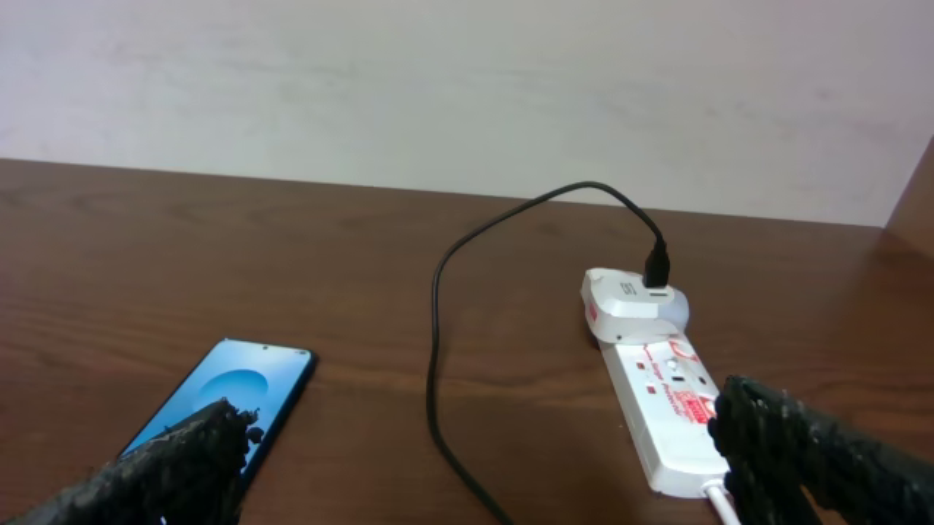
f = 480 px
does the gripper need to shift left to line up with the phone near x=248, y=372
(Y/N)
Y.
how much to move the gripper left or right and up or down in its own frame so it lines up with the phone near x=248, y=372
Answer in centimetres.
Left 14.4 cm, down 12.8 cm.
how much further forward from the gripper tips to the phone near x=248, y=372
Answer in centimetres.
18.3 cm.
